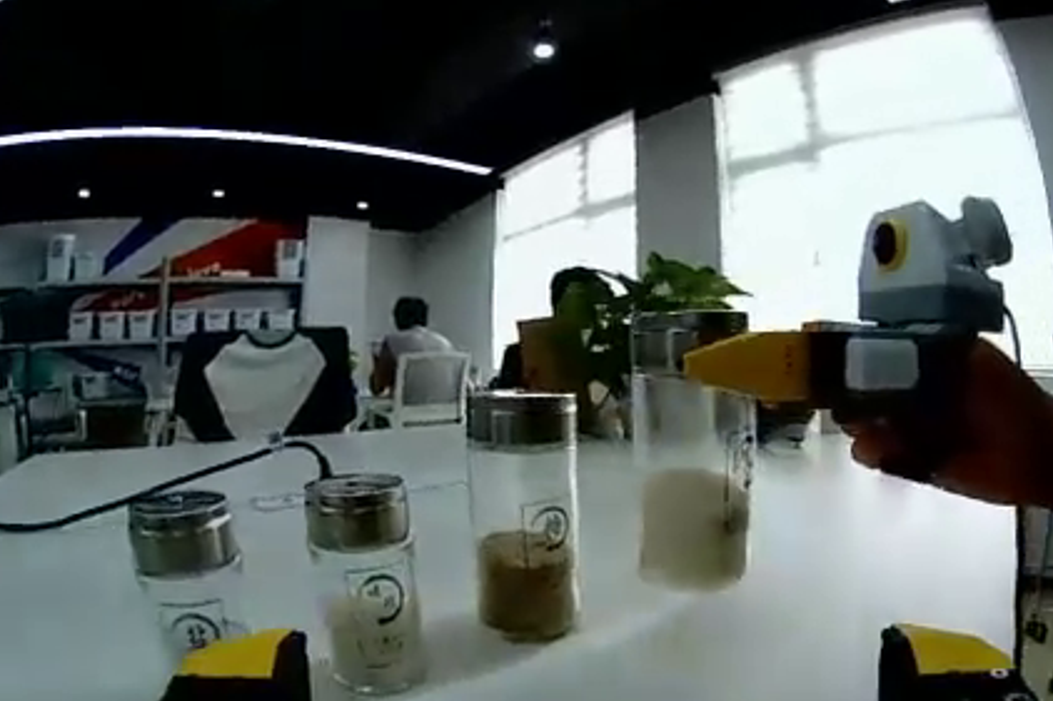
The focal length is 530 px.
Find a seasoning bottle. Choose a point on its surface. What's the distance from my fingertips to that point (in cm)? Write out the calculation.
Where the fingertips would meet: at (588, 609), depth: about 12.4 cm
Seasoning bottle: at (522, 432), depth: about 23.4 cm
Ahead = object depth - fingertip depth = 23.4 - 12.4 = 11.0 cm
Right of the fingertips: about -3.1 cm
Down from the fingertips: about -3.9 cm
Straight-line distance = sqrt(ahead^2 + right^2 + down^2) = sqrt(11.0^2 + (-3.1)^2 + (-3.9)^2) = 12.1 cm
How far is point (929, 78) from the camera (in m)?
1.779
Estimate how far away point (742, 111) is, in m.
2.603
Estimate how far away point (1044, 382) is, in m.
1.595
